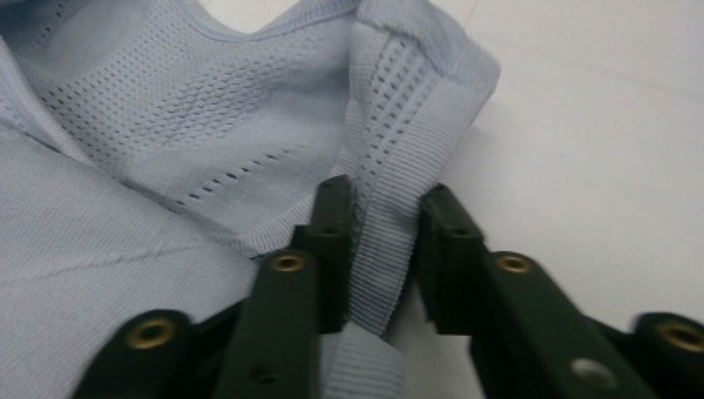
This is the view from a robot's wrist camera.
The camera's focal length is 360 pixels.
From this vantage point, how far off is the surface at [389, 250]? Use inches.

approx. 3.7 inches

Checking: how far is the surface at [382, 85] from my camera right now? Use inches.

approx. 4.0 inches

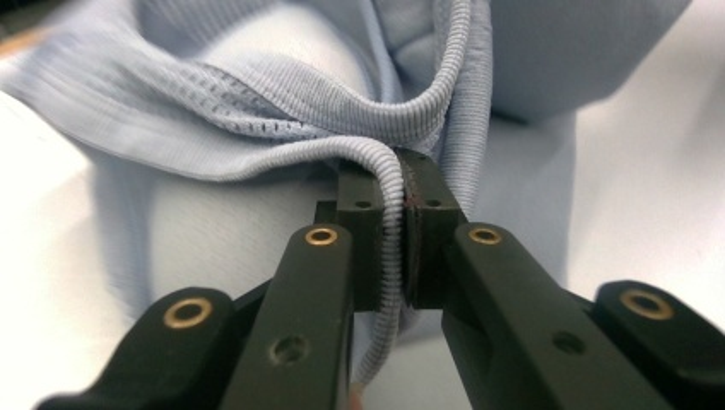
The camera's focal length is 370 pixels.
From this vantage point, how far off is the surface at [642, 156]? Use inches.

approx. 6.6 inches

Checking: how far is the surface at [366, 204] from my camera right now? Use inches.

approx. 3.4 inches

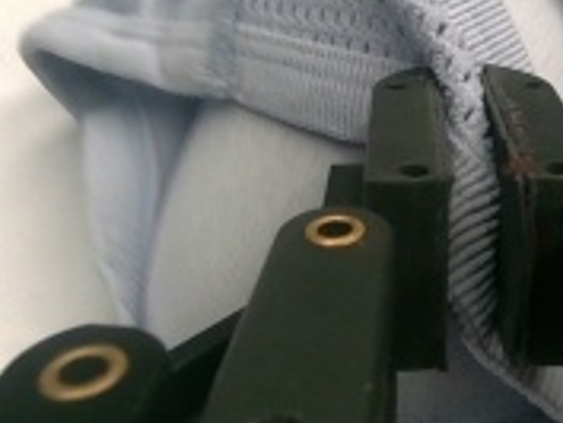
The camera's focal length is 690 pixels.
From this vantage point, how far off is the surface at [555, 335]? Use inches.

approx. 3.3 inches

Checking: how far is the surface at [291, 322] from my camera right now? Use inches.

approx. 2.6 inches

